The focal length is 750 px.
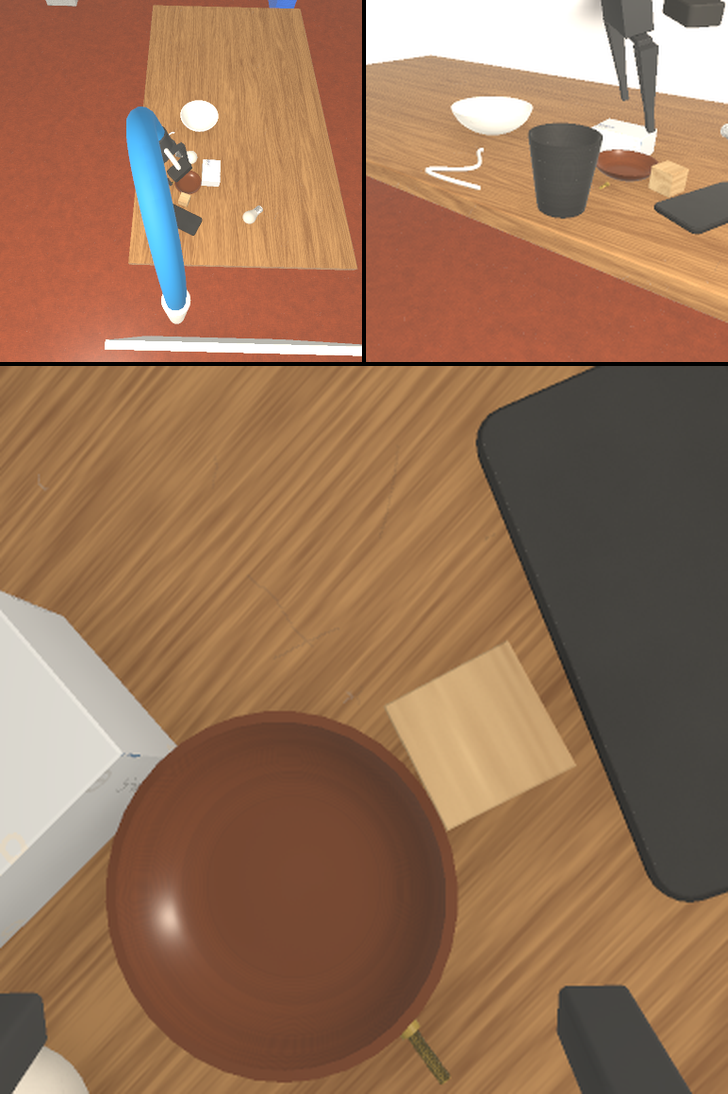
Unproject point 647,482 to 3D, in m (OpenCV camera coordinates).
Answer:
(0.078, -0.068, 0.205)

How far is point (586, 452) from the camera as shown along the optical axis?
0.684ft

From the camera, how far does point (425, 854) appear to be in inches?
7.94

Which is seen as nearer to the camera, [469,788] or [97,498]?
[469,788]

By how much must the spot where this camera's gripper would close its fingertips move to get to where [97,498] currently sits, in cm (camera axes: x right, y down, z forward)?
(-7.7, -11.9, 13.0)

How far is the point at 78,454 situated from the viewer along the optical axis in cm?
24.8

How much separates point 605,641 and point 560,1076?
0.118m

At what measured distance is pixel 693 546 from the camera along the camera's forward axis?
0.659 feet

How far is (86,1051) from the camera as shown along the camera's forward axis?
0.230 m

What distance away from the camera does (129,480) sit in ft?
0.800

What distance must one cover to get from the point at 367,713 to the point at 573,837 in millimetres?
68

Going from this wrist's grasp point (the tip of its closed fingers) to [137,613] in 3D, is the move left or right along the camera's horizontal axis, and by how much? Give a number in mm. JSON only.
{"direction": "left", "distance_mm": 62}

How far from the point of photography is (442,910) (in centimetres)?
19.4

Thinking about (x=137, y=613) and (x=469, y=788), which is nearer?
(x=469, y=788)

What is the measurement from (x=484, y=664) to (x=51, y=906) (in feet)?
0.507

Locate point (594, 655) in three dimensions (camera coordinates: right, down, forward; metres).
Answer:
(0.063, -0.020, 0.203)

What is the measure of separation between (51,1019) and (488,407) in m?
0.228

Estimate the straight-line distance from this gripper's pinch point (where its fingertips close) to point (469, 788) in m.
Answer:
0.080

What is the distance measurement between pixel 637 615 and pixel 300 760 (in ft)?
0.332

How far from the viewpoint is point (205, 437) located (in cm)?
24.0

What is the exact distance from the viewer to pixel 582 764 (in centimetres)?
20.9

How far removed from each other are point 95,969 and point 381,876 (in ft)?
0.310

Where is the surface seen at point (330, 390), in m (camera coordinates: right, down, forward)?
(-0.010, -0.105, 0.234)
